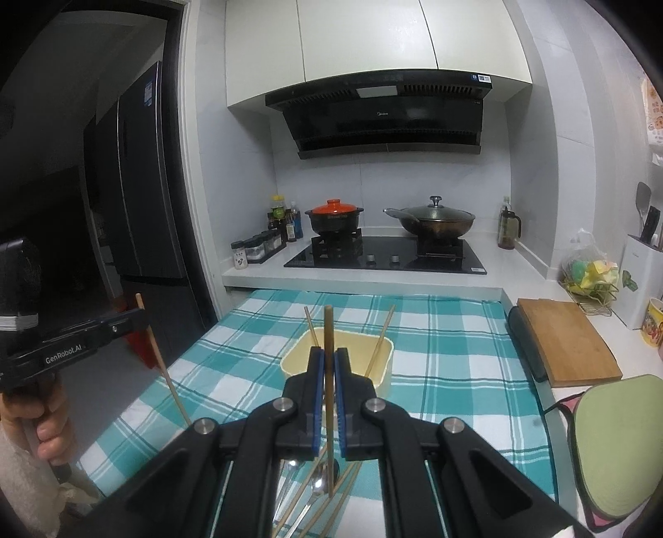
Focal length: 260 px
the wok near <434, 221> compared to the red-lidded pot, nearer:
The wok
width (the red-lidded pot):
19.8 cm
